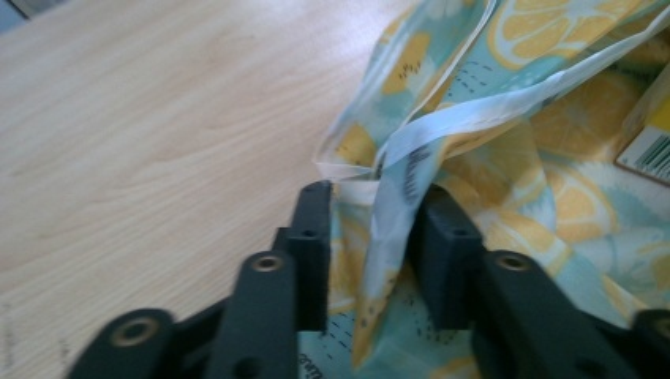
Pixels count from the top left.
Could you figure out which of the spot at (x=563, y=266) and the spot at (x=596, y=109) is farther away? spot at (x=596, y=109)
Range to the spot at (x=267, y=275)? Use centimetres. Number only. 6.8
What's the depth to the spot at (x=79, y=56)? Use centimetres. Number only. 24.3
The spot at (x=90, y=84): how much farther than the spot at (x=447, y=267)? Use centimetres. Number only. 14.6
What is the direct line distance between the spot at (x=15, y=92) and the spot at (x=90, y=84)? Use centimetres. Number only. 6.1
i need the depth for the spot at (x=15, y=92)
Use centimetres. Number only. 23.4
